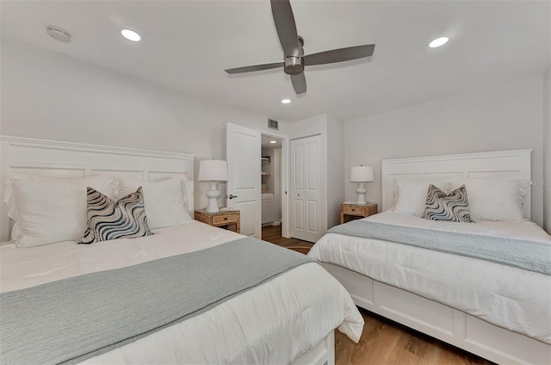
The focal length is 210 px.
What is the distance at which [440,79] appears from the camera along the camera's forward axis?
2.60 m

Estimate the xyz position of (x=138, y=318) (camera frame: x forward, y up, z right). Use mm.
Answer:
(695, -443, -446)

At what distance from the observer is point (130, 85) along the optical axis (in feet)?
8.29

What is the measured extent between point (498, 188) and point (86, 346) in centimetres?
357

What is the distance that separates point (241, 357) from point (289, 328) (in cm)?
24

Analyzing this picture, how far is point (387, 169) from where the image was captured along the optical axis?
3.67 metres

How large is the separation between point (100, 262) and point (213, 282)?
725mm

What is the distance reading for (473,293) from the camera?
4.32 feet

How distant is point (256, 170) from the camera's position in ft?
12.0

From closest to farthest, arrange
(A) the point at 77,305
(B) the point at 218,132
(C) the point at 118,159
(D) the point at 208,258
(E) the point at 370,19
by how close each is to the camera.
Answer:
1. (A) the point at 77,305
2. (D) the point at 208,258
3. (E) the point at 370,19
4. (C) the point at 118,159
5. (B) the point at 218,132

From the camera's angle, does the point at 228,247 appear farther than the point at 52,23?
No

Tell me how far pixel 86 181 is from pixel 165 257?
128 centimetres

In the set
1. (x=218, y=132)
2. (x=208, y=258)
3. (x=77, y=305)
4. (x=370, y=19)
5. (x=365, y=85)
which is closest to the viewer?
(x=77, y=305)

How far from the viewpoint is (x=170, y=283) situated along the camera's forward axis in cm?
91

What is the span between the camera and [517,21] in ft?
5.42

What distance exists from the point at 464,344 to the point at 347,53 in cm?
216

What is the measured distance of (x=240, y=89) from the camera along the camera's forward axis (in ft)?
9.32

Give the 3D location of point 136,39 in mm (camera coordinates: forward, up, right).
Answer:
(1863, 1248, -1210)

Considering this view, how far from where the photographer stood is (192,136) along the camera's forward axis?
3072mm

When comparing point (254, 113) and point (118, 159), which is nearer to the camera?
point (118, 159)

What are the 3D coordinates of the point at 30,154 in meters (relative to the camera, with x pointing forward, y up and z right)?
(1.88, 0.25, -2.15)

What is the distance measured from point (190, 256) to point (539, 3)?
2.88 m

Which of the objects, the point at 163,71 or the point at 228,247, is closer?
the point at 228,247
